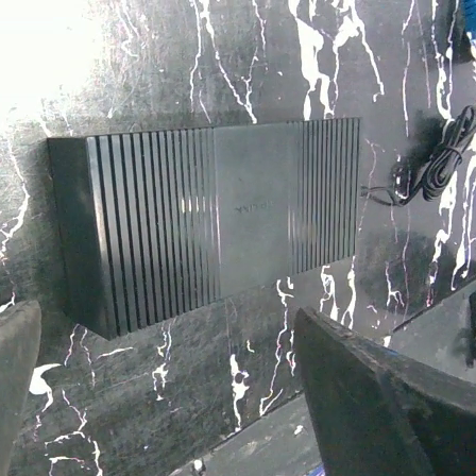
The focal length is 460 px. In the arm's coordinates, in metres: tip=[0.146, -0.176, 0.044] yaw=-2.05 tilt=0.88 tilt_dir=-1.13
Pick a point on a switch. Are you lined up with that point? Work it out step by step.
Switch: pixel (220, 219)
Where the gripper would land if it went straight down: (147, 305)
Gap right in the image: about 0.033 m
Gap up in the image: about 0.027 m
Image right, in the arm's axes = (cos(yaw), sin(yaw)) = (cos(-2.05), sin(-2.05)) = (-0.461, -0.887)
Image up, in the arm's axes = (-sin(yaw), cos(yaw)) = (0.887, -0.461)
Move = gap right * image right + gap up * image up = 0.033 * (-0.461, -0.887) + 0.027 * (0.887, -0.461) = (0.009, -0.042) m
Target = tip + move = (0.146, -0.176) + (0.009, -0.042) = (0.155, -0.218) m
Length of the move = sqrt(0.009^2 + (-0.042)^2) = 0.043 m
Lined up (within 0.02 m)? 0.043 >= 0.02, so no
